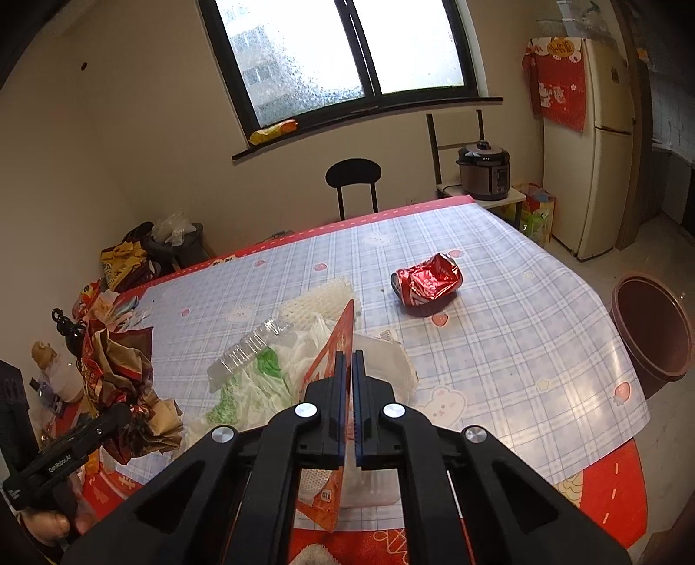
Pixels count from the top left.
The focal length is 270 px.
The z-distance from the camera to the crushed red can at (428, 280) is 38.6 centimeters.
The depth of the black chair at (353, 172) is 102.9 centimeters.
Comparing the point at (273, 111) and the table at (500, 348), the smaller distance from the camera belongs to the table at (500, 348).
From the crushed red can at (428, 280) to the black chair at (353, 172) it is 79.9 centimeters.
